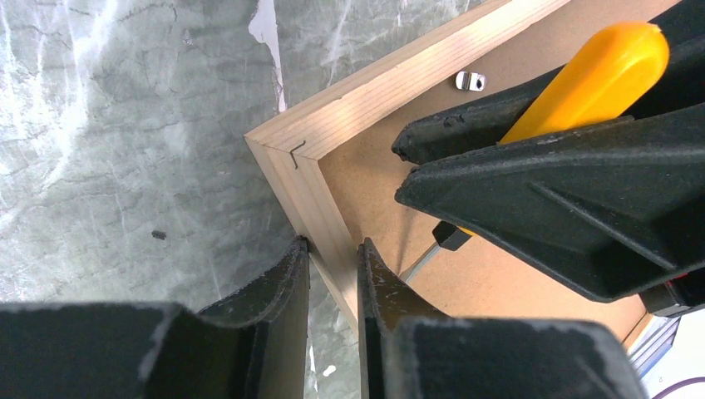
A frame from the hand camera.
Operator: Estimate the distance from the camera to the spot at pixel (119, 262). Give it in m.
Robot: 0.118
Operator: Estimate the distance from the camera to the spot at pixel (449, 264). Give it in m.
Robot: 0.197
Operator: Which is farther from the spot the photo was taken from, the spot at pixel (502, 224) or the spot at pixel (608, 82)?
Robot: spot at pixel (502, 224)
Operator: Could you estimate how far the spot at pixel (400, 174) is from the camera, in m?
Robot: 0.159
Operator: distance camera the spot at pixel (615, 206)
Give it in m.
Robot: 0.100
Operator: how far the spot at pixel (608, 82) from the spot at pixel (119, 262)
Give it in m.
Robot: 0.148
